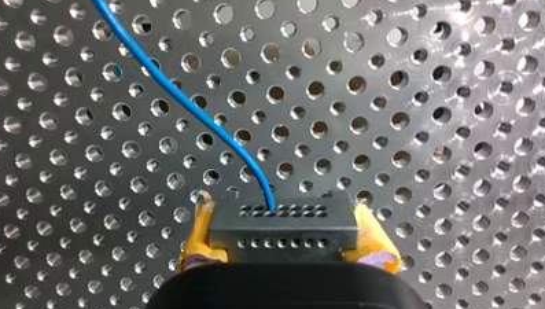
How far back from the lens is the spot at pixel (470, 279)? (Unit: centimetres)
23.0
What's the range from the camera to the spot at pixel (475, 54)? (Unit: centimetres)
19.7
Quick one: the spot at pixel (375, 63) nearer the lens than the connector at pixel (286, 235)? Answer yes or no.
No.
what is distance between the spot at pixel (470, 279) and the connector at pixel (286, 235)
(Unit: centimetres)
16.0
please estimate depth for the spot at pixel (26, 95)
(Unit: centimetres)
21.5
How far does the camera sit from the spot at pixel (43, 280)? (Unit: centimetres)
24.7
